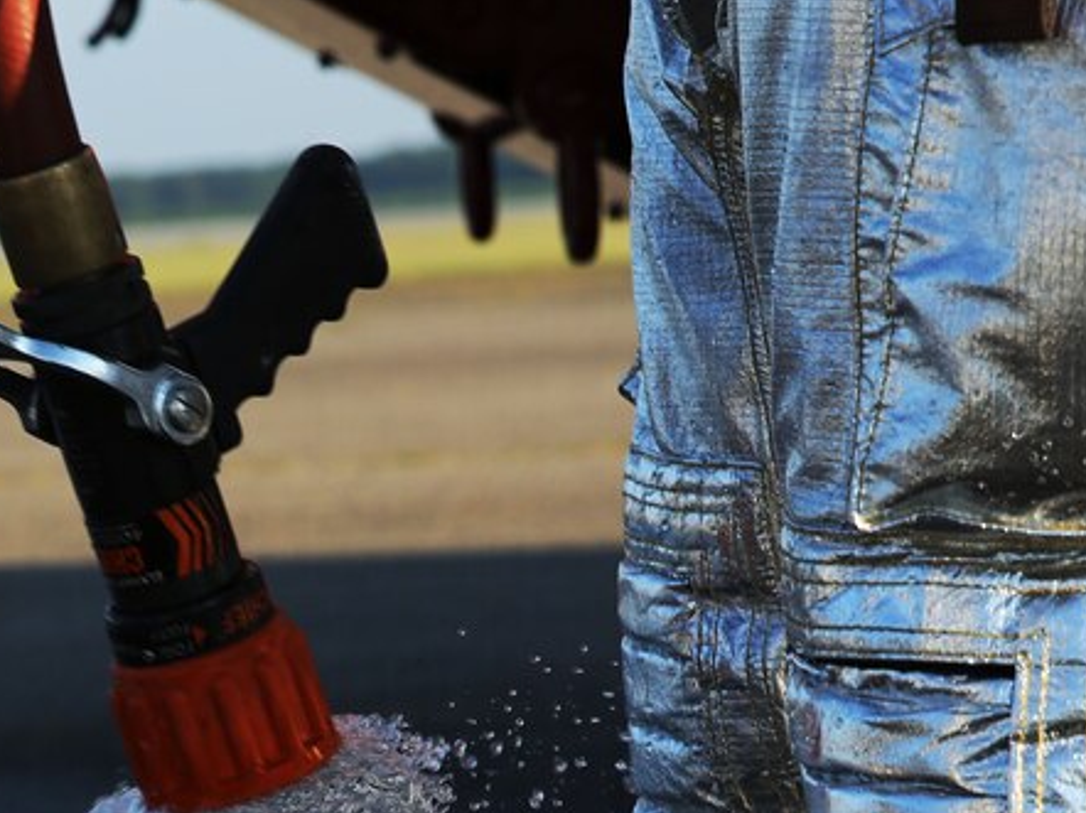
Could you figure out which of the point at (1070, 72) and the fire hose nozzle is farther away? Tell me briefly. It would be the fire hose nozzle.
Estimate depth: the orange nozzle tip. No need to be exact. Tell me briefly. Close to 7 ft.
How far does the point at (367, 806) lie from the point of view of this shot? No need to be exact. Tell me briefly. That's 7 ft.
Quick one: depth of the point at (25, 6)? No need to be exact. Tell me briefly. Around 7 ft.
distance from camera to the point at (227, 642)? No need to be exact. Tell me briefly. I'd say 7 ft.
